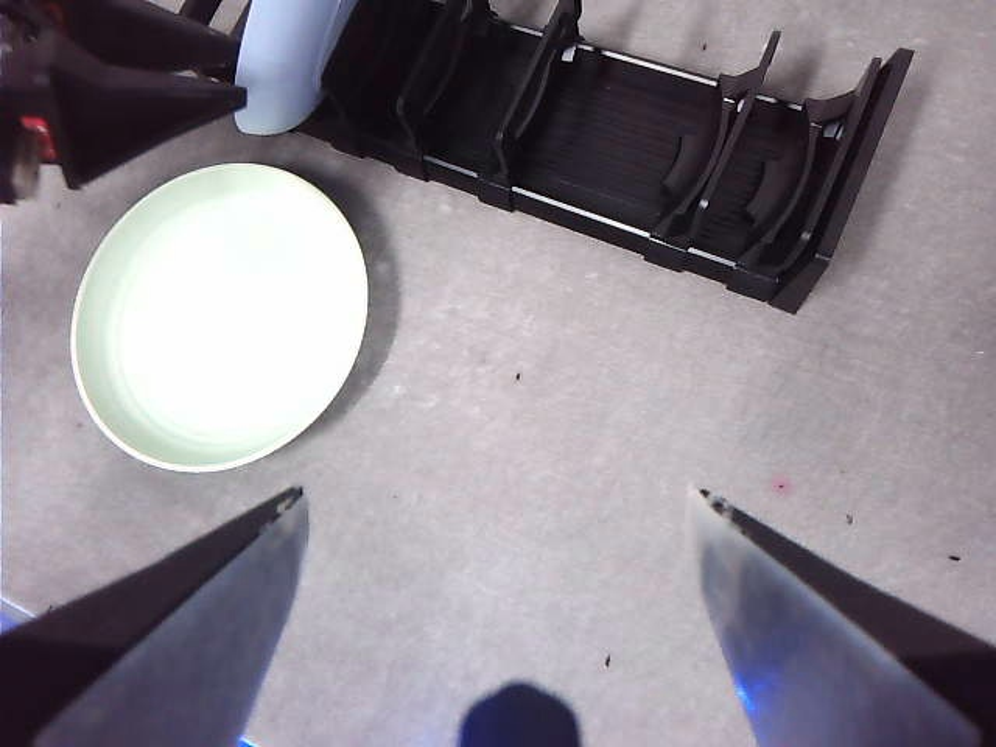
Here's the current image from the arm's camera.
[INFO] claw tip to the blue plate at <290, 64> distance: 290 mm
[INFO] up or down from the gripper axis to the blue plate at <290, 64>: up
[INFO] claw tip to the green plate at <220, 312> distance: 388 mm
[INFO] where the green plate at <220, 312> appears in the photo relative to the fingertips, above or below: above
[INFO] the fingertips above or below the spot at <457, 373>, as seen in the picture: below
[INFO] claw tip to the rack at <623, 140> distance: 351 mm
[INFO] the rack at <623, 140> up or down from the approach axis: up
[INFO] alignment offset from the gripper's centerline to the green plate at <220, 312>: 191 mm to the left, then 59 mm down
